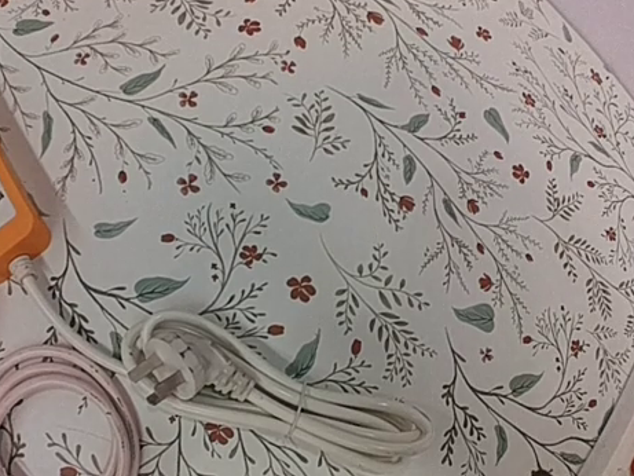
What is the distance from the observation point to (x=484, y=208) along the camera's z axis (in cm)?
32.7

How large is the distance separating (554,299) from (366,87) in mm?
211

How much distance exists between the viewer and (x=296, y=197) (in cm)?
29.3

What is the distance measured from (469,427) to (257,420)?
143 mm

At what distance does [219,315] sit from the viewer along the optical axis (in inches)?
10.27

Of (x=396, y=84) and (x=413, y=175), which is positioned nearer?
(x=413, y=175)

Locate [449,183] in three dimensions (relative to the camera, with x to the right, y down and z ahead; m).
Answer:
(0.094, -0.039, 0.325)

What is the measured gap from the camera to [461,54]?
36.9cm

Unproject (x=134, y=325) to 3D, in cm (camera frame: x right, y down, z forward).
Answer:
(-10.3, 4.8, 24.7)

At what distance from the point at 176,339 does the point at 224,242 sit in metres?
0.08

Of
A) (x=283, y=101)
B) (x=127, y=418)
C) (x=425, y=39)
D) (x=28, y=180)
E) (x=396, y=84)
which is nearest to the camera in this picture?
(x=127, y=418)

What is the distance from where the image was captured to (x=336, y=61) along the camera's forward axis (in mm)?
333

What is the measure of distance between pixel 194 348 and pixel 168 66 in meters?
0.20

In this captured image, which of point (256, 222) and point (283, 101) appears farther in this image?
point (283, 101)

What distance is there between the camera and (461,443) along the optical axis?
0.27m

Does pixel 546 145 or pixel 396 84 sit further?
pixel 546 145

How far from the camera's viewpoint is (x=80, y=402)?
227 millimetres

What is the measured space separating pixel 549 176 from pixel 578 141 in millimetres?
65

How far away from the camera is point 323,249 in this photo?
28.7 centimetres

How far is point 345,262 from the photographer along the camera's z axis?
28.9 centimetres

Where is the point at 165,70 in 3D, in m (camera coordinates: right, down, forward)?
(-0.103, -0.116, 0.299)

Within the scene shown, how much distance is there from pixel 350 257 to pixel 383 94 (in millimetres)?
130

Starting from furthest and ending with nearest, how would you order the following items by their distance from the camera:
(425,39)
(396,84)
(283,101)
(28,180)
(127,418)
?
(425,39), (396,84), (283,101), (28,180), (127,418)
